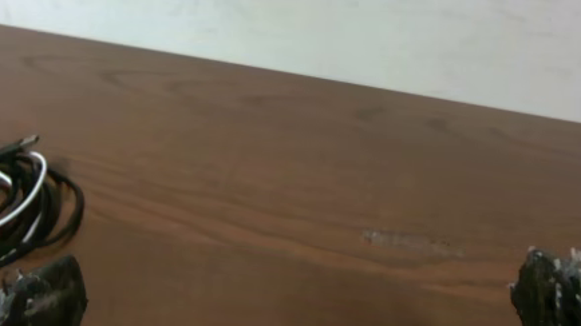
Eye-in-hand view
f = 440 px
Point (427, 80) is more remote from the camera than point (289, 154) by 14 centimetres.
From the viewpoint, point (392, 143) is farther than point (327, 239) by approximately 14 centimetres.
Point (334, 207) appears at a camera distance of 38 centimetres.
Point (129, 16) sits 62 centimetres from the camera.
As far as I can tell, point (296, 282) is 31 centimetres from the camera.
The vector from point (296, 282) to point (327, 239) has a length of 5 centimetres.
